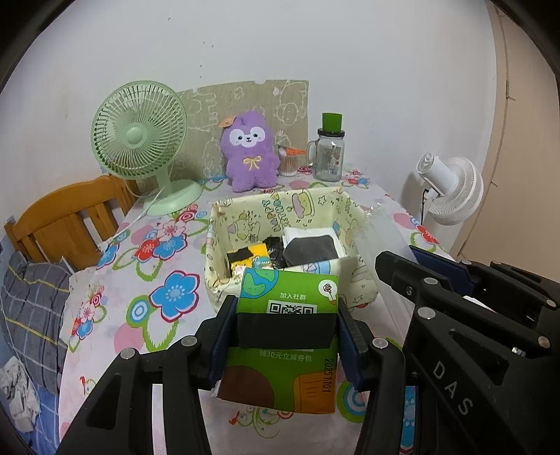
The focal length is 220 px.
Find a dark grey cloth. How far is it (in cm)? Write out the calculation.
Location: (304, 250)
Endpoints: (283, 254), (334, 245)
Apparent size = sqrt((334 - 283)^2 + (254 - 245)^2) = 52 px
Actual size: about 6.3 cm
Depth = focal length * actual size / apparent size = 220 * 6.3 / 52 = 26.7 cm
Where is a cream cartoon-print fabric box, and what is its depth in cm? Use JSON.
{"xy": [240, 222], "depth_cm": 31.2}
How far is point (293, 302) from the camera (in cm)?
10.1
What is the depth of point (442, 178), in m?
0.58
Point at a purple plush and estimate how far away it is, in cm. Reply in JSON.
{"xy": [247, 149], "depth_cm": 48.9}
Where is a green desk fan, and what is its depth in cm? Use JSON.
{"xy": [139, 128], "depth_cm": 29.6}
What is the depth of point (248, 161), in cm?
49.5
